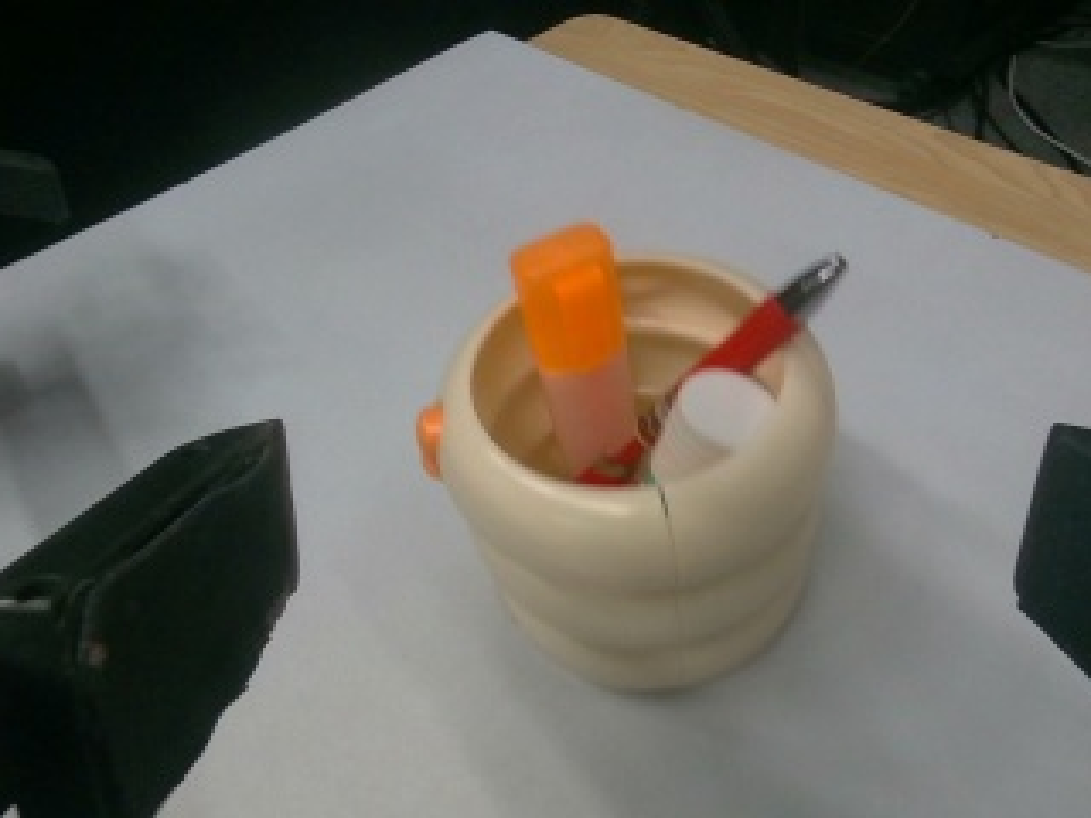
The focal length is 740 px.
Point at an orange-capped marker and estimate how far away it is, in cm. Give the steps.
Location: (567, 281)
Opposite edges: (533, 357), (626, 338)
Size in the image = sqrt((626 - 533)^2 + (357 - 338)^2) = 95 px
Actual size: about 2.6 cm
Distance = focal length * actual size / size in the image = 740 * 2.6 / 95 = 20.3 cm
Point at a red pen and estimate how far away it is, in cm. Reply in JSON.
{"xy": [772, 322], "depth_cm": 16.9}
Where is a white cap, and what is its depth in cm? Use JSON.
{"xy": [721, 407], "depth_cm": 17.4}
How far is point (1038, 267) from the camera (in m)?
0.321
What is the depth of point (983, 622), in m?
0.228
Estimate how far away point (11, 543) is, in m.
0.301
